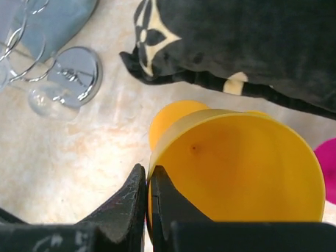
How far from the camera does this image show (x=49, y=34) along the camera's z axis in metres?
0.691

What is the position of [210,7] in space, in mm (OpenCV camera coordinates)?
(60, -169, 412)

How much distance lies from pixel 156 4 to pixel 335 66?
27.7cm

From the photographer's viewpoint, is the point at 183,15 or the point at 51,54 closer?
the point at 183,15

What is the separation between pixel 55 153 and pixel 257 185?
1.913 feet

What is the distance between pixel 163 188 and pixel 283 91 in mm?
423

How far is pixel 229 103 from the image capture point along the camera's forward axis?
559mm

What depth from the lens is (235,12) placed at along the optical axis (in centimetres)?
39.7

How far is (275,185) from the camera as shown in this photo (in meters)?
0.172

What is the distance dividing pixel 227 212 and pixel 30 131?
2.121ft

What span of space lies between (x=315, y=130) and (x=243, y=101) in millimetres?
134

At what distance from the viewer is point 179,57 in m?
0.491

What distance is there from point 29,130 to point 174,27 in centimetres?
46.2

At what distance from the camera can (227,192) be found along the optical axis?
189 mm

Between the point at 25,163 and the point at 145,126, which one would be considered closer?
the point at 145,126

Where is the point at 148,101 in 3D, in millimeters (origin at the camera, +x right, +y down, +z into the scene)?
(-41, -53, 614)

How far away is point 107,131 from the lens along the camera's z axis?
63.2 cm

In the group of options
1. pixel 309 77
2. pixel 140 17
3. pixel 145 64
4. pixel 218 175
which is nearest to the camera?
pixel 218 175

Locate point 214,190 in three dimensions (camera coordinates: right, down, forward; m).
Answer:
(0.031, 0.043, 0.192)

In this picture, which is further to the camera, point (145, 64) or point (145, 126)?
point (145, 126)

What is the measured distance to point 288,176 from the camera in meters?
0.165

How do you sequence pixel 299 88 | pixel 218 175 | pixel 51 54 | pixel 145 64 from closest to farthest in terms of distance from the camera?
pixel 218 175 < pixel 299 88 < pixel 145 64 < pixel 51 54

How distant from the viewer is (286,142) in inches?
6.29
